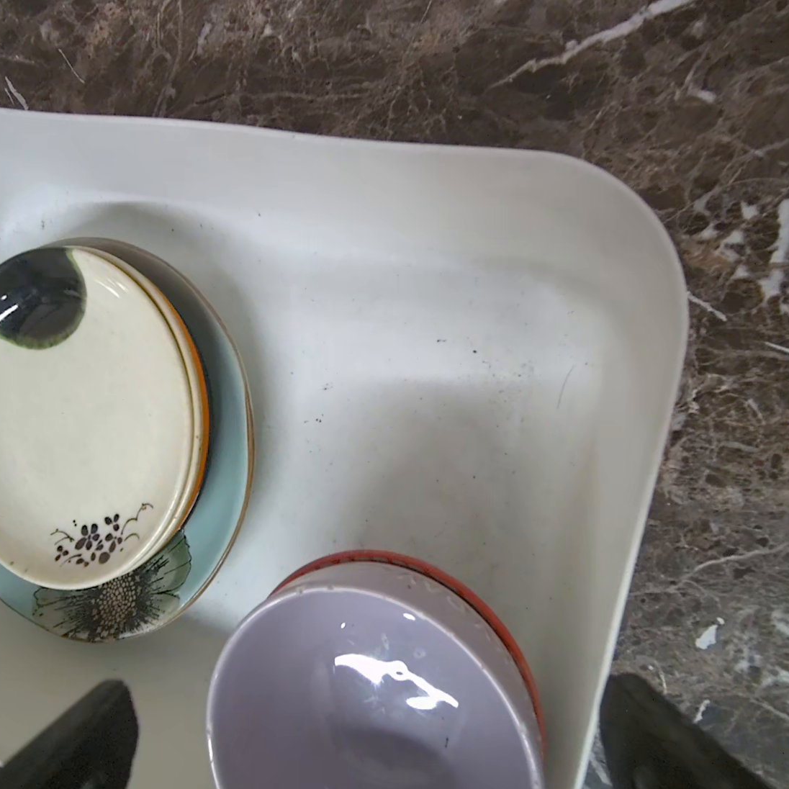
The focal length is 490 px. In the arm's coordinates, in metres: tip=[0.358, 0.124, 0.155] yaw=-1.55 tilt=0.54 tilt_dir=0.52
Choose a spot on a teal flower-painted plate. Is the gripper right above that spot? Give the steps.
Teal flower-painted plate: at (132, 604)
Spot straight below the gripper: (413, 607)
Error right in the picture ≈ -0.163 m
Error up in the picture ≈ -0.036 m
Picture right, in the arm's axes = (cos(yaw), sin(yaw)) = (cos(-1.55), sin(-1.55)) = (0.021, -1.000)
Picture up, in the arm's axes = (-sin(yaw), cos(yaw)) = (1.000, 0.021)
Move = error right × picture right + error up × picture up = -0.163 × (0.021, -1.000) + (-0.036) × (1.000, 0.021) = (-0.039, 0.162) m
New position = tip + move = (0.358, 0.124) + (-0.039, 0.162) = (0.319, 0.286) m
Length of the move = √((-0.039)² + 0.162²) = 0.167 m
Lined up (within 0.02 m)? 0.167 ≥ 0.02, so no
